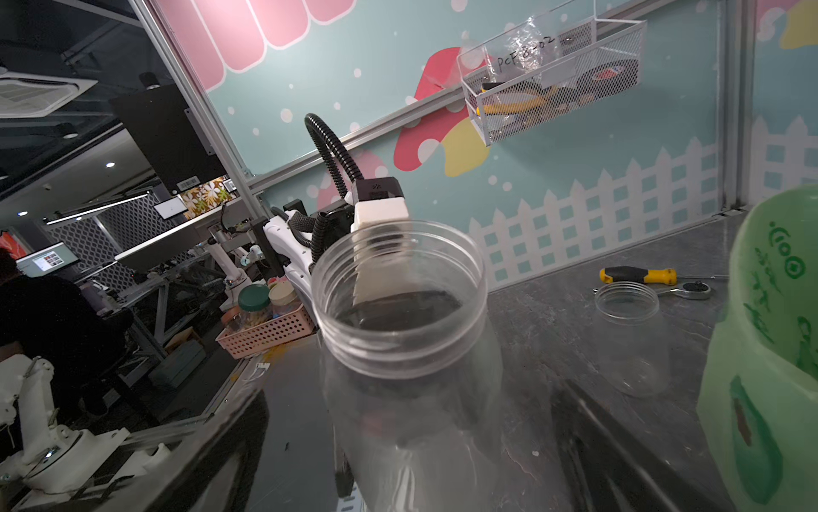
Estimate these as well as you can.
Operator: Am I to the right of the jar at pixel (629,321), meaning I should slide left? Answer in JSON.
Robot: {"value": false}
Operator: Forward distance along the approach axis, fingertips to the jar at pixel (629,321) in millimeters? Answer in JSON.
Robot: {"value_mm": 199}
